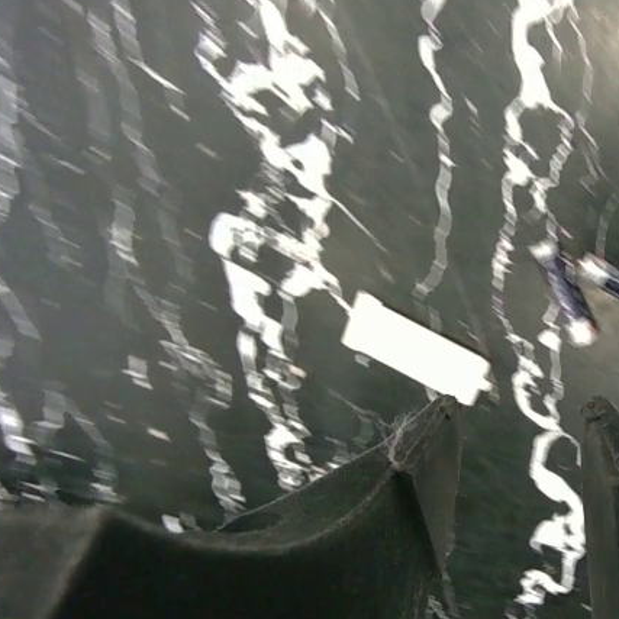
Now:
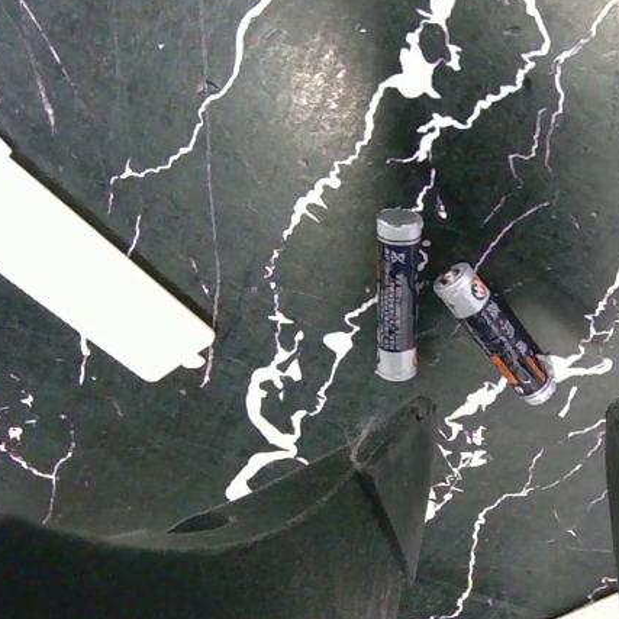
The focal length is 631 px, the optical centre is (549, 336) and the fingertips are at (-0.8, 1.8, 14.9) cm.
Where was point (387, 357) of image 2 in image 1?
[571, 328]
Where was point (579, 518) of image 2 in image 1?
out of view
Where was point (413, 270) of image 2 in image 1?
[562, 270]
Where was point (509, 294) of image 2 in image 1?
out of view
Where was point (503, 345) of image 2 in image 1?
out of view
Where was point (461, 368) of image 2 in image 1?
[618, 321]
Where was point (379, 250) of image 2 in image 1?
[540, 268]
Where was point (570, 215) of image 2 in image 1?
out of view
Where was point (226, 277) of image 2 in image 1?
[482, 325]
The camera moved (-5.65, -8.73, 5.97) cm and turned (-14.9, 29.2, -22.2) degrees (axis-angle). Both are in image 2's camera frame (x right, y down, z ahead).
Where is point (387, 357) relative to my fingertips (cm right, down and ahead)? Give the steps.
Match in image 1: (571, 328)
Lens distortion: small
Without the rotation = (571, 328) rotated by (14.9, -29.2, 22.2) degrees = (264, 89)
Shift in y = 89 − 357 = -268 px
Pixels from centre = 89 − 336 = -247 px
Depth = (focal length × move down − pixels from centre × move ahead) / shift = (631 × (-8.73) − (-247) × 5.97) / (-268) = (-5508.63 − (-1474.59)) / (-268) = -4034.04 / (-268) = 15.1 cm
Right of the camera = (x − centre x) × depth / focal length = (387 − 549) × 15.1 / 631 = -3.9 cm
Down from the camera = (y − centre y) × depth / focal length = (357 − 336) × 15.1 / 631 = 0.5 cm
Offset = (right, down, depth) − fingertips = (-3.9, 0.5, 15.1) − (-0.8, 1.8, 14.9) = (-3.1, -1.3, 0.2) cm
Between the fingers? maybe
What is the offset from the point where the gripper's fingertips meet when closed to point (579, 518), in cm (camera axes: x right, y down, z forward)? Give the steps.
Match in image 1: out of view, so can't triangulate
Depth ≈ 20.5 cm
Right of the camera = (x − centre x) × depth / focal length = (579 − 549) × 20.5 / 631 = 1.0 cm
Down from the camera = (y − centre y) × depth / focal length = (518 − 336) × 20.5 / 631 = 5.9 cm
Offset = (right, down, depth) − fingertips = (1.0, 5.9, 20.5) − (-0.8, 1.8, 14.9) = (1.8, 4.1, 5.6) cm
Between the fingers? no
